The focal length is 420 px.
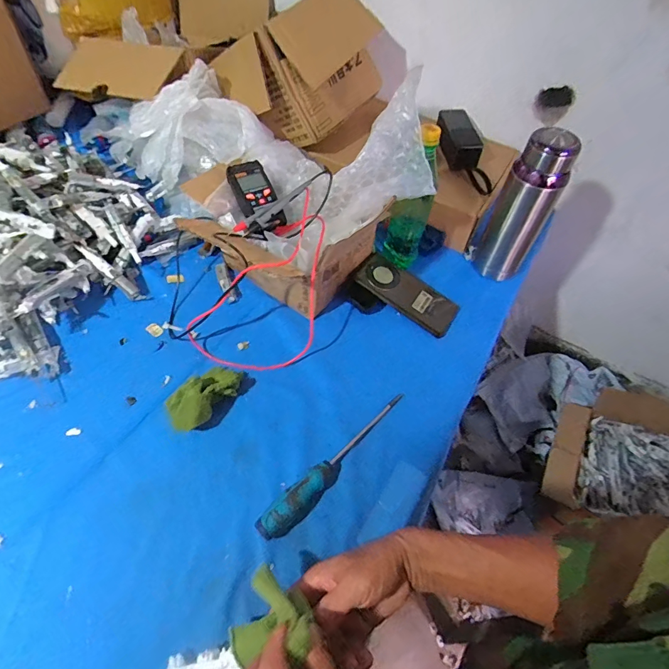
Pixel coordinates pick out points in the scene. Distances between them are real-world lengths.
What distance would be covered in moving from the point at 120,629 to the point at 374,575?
0.855ft

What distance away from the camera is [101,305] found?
2.108ft

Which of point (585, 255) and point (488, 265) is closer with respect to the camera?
point (488, 265)

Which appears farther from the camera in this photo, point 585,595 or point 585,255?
point 585,255

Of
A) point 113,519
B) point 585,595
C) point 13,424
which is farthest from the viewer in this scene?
point 13,424

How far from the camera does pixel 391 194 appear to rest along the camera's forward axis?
565 millimetres

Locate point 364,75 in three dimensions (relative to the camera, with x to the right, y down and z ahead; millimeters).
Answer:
(55, -471, 763)

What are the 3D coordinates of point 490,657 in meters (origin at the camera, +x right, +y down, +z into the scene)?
(0.180, 0.372, 0.483)

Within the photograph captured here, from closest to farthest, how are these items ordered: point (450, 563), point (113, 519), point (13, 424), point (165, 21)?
point (450, 563)
point (113, 519)
point (13, 424)
point (165, 21)

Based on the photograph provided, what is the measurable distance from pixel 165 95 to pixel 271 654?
75.1 cm

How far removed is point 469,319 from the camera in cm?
70.7

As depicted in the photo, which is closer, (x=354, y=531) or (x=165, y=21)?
(x=354, y=531)

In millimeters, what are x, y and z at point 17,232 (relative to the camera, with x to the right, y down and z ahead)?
(-426, -137, 564)

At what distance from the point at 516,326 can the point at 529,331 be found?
0.150 feet

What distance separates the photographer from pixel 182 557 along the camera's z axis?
450 millimetres

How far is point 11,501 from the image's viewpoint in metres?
0.476

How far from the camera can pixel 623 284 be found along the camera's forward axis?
101.2 centimetres

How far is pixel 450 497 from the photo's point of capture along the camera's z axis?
1.085 m

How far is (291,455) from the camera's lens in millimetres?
519

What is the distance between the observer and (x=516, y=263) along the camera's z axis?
2.328 feet

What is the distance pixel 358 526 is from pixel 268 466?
0.126m

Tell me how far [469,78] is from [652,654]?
994 mm

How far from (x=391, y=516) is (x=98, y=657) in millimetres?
322
